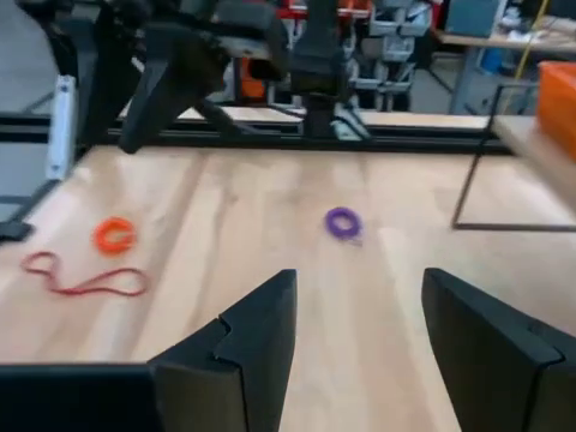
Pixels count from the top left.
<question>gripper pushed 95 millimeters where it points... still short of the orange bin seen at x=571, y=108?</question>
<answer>yes</answer>
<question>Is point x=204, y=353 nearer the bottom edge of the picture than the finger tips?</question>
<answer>Yes.</answer>
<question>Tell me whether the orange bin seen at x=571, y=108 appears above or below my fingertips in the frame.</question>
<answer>The orange bin seen at x=571, y=108 appears above the fingertips in the frame.</answer>
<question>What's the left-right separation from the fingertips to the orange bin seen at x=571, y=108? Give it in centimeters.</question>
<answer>Something like 19.6 centimeters right.</answer>
